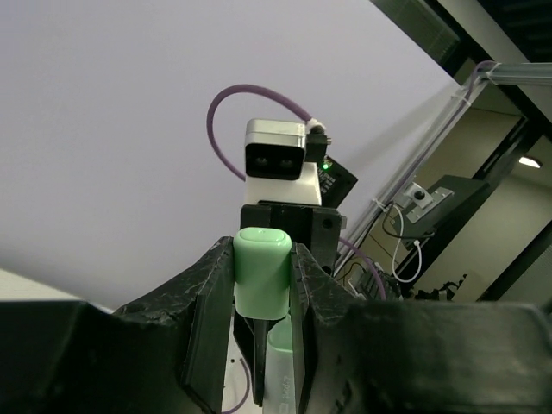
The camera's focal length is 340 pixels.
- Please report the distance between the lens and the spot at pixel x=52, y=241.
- 0.739 m
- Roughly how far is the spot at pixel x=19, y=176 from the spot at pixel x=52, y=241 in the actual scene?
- 0.152 m
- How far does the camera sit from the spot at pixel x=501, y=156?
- 2.963 m
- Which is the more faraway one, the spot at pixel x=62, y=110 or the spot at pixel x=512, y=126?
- the spot at pixel x=512, y=126
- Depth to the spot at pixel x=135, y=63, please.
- 0.643 m
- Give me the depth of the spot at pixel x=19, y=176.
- 0.677 m
